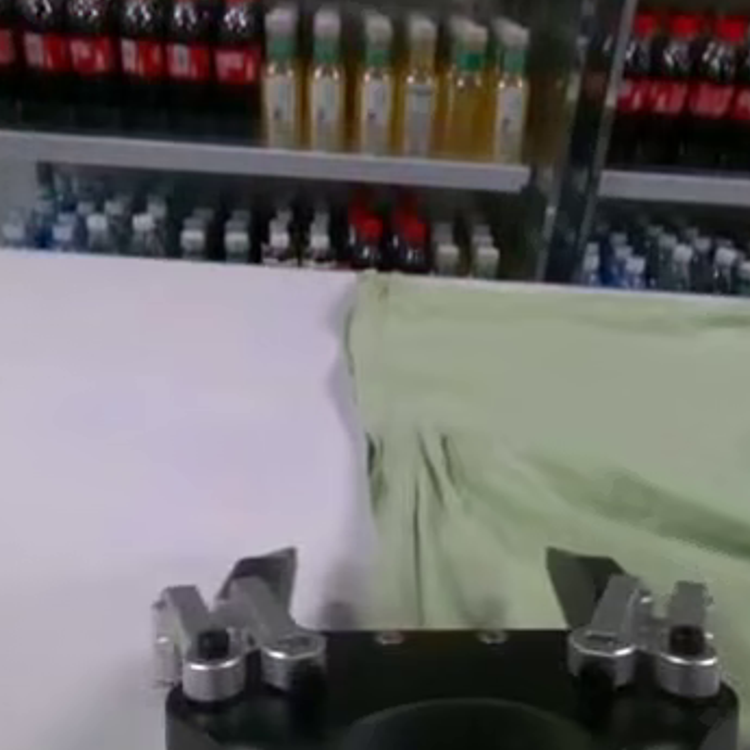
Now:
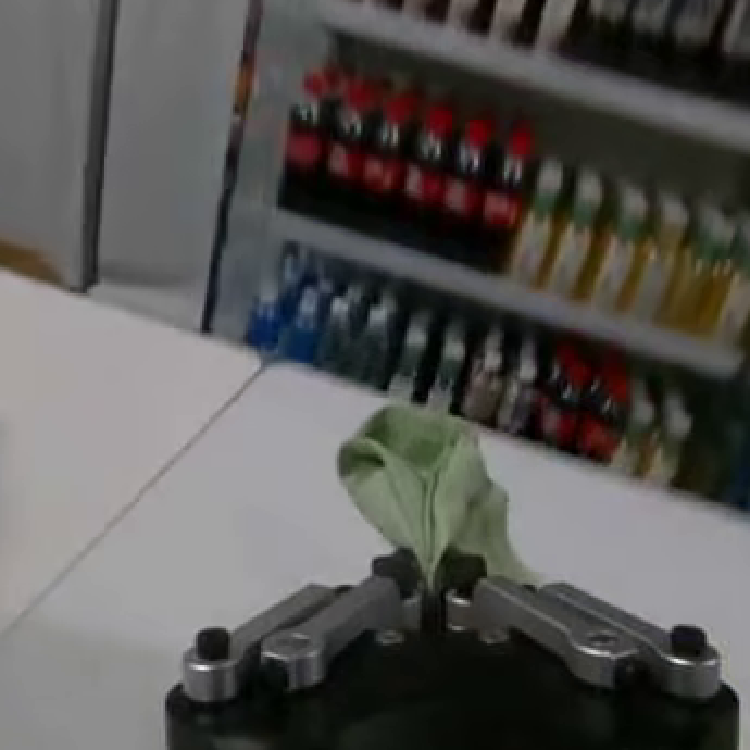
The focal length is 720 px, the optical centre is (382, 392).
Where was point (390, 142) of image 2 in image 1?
[88, 15]
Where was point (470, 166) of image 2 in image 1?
[188, 24]
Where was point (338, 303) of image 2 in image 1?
[94, 219]
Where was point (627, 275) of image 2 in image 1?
[390, 107]
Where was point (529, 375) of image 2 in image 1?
[321, 244]
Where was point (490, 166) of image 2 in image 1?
[210, 19]
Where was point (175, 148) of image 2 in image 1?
out of view
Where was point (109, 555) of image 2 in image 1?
out of view
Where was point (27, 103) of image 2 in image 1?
out of view
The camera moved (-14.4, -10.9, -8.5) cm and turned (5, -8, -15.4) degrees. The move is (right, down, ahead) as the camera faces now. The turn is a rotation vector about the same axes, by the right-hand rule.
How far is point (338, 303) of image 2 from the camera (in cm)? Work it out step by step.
Same point in image 1: (94, 219)
Lens distortion: small
Without the rotation = (94, 219) rotated by (-5, 8, 15.4) degrees = (252, 236)
Parallax in x = 252 − 338 = -86 px
Pixels from centre = 252 − 382 = -130 px
Depth = (focal length × move right − pixels from centre × move ahead) ÷ parallax = (720 × (-14.4) − (-130) × (-8.5)) ÷ (-86) = (-10368 − 1105) ÷ (-86) = -11473 ÷ (-86) = 133.4 cm
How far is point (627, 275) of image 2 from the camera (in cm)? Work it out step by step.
Same point in image 1: (390, 107)
Lens distortion: small
Without the rotation = (390, 107) rotated by (-5, 8, 15.4) degrees = (555, 198)
Parallax in y = 198 − 275 = -77 px
Pixels from centre = 198 − 392 = -194 px
Depth = (focal length × move down − pixels from centre × move ahead) ÷ parallax = (720 × (-10.9) − (-194) × (-8.5)) ÷ (-77) = (-7848 − 1649) ÷ (-77) = -9497 ÷ (-77) = 123.3 cm
